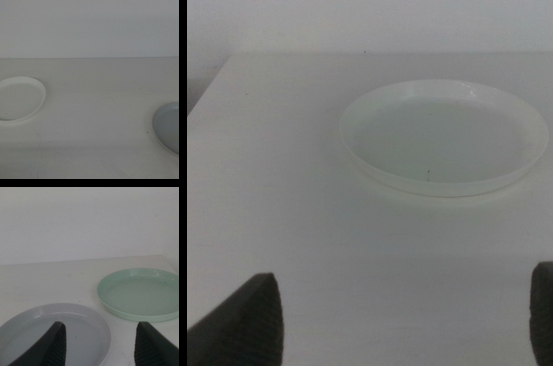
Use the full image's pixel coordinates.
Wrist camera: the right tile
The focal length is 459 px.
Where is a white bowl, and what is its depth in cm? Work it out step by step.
Location: (445, 136)
Opposite edges: (341, 138), (548, 138)
Span in pixels = 548 − 341 = 207 px
Physical span ≈ 17.8 cm
Distance from the camera = focal length × physical span / span in pixels = 459 × 17.8 / 207 = 39.5 cm
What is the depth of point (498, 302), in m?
0.271
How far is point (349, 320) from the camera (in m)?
0.262
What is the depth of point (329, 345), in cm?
24.9
